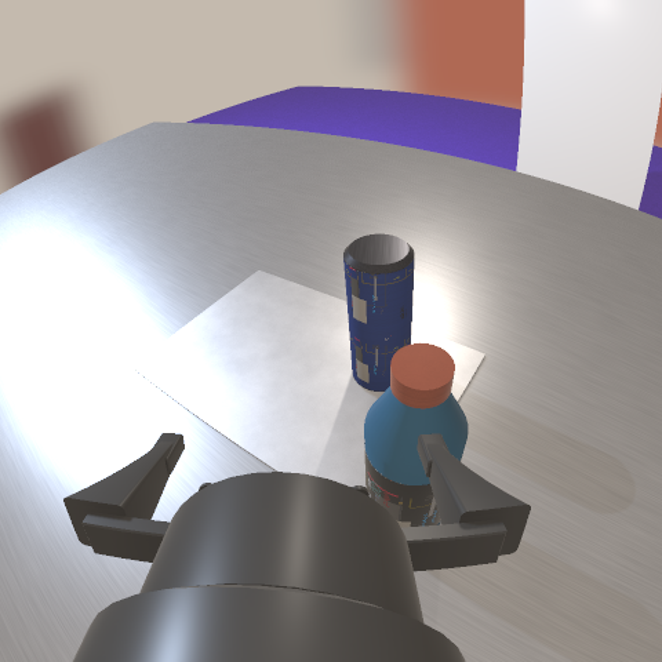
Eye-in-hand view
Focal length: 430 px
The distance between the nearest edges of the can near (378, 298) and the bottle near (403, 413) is 8.5 centimetres.
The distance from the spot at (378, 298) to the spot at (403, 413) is 12.7 centimetres.
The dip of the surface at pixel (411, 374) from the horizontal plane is 0°.
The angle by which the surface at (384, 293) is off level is 90°.
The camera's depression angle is 41°.
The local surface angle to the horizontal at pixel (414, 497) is 90°.
